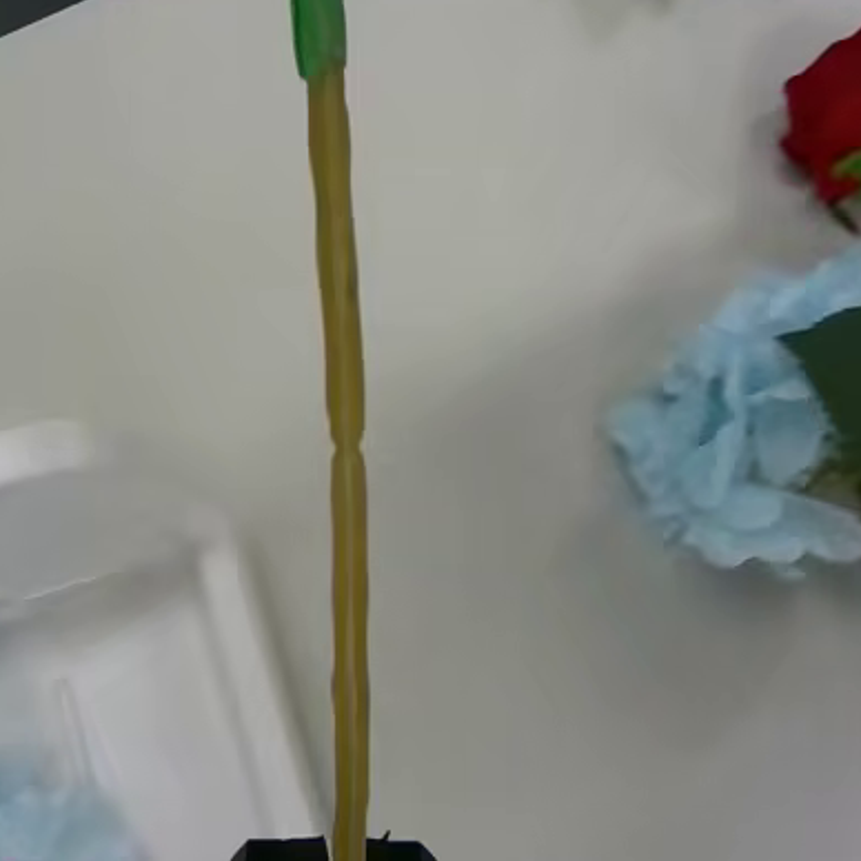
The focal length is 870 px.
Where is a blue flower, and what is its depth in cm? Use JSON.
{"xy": [726, 447], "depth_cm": 32.1}
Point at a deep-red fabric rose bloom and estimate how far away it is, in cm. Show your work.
Location: (833, 107)
Edges: (828, 49), (828, 203)
Apparent size = 203 - 49 = 154 px
Real size: about 6.6 cm
Depth = focal length * real size / apparent size = 870 * 6.6 / 154 = 37.3 cm
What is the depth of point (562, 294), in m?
0.385
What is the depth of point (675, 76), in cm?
42.4
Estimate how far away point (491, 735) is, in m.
0.333
